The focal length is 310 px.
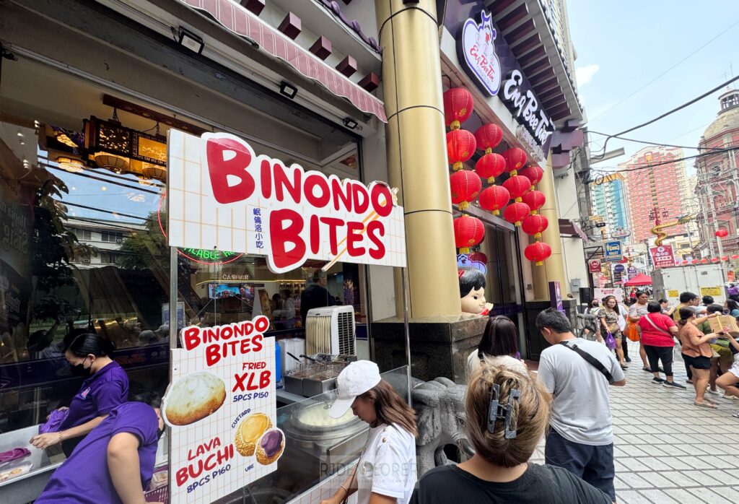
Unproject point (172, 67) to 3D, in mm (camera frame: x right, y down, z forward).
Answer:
(-2115, -1983, 3363)

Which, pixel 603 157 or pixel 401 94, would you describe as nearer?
pixel 401 94

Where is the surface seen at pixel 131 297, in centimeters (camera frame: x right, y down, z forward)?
(-343, 65, 452)

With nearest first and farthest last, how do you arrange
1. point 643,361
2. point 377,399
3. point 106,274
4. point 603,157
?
point 377,399, point 106,274, point 643,361, point 603,157

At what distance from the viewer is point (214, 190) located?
1.83 meters

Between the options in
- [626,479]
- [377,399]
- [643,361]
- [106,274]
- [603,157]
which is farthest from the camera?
[603,157]

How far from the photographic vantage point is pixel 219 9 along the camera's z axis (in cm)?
276

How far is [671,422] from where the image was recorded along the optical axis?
495cm

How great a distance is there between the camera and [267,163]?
6.88 feet

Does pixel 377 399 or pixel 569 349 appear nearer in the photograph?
pixel 377 399

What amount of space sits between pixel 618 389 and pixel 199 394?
8.20 m

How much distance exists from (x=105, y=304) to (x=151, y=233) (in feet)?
4.03

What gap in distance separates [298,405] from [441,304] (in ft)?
7.50

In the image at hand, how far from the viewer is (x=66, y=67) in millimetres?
3504

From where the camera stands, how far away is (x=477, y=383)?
1149mm

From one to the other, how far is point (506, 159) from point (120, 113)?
734cm

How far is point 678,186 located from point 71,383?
292 ft

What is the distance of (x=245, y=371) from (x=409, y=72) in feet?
14.5

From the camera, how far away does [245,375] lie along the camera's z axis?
190 cm

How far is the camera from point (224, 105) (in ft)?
16.4

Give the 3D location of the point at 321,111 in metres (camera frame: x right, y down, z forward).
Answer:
(-0.67, -1.96, 4.36)

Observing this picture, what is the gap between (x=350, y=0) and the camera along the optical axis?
537cm

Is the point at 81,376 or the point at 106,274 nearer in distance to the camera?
the point at 81,376
